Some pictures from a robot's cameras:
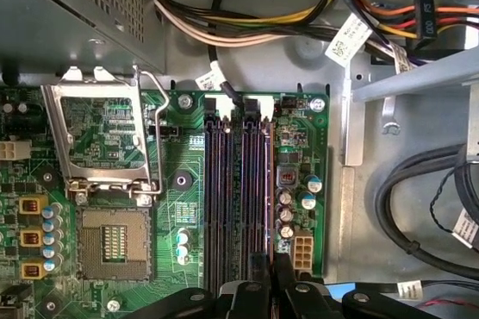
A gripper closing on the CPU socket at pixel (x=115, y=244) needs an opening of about 4.0cm.
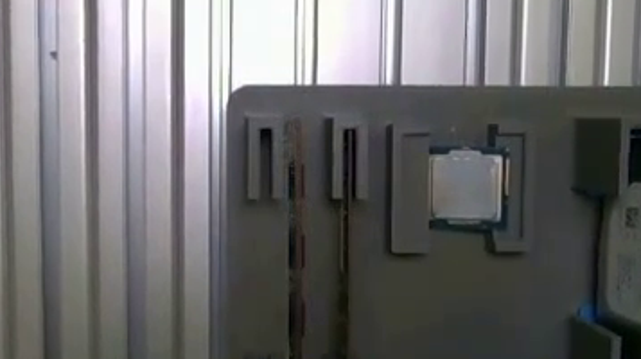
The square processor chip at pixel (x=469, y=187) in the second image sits 31.5cm from the camera.
